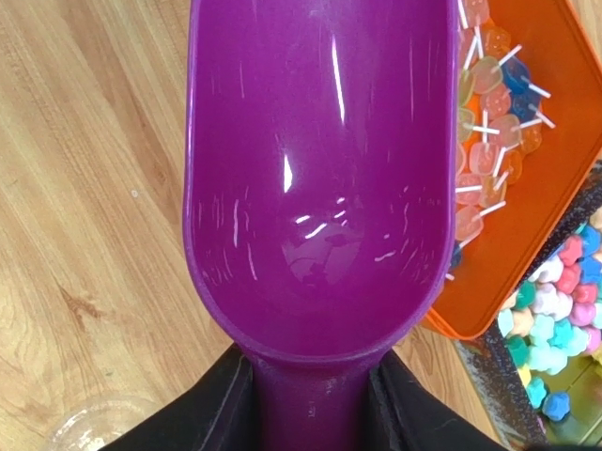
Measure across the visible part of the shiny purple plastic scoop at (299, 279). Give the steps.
Physical size ≈ 4.9 cm
Edges: (193, 277), (442, 282)
Size in the image = √((442 - 193)² + (282 - 277)²) = 249 px
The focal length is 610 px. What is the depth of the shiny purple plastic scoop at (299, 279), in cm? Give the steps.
Distance = focal length × physical size / size in the image = 610 × 4.9 / 249 = 12.0 cm
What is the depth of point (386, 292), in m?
0.12
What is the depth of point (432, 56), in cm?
11.4
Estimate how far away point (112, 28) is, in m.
0.27
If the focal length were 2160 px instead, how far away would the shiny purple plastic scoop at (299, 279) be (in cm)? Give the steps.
Distance = focal length × physical size / size in the image = 2160 × 4.9 / 249 = 42.5 cm
